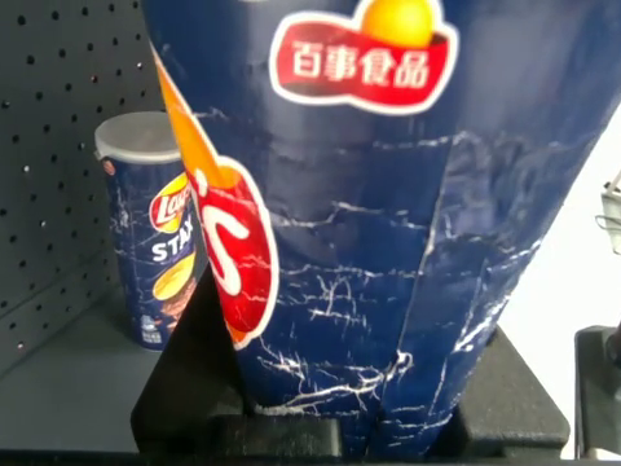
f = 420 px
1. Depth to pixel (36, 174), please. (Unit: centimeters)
32 cm
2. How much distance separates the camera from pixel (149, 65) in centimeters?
39 cm
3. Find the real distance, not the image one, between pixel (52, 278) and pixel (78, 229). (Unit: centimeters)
5 cm
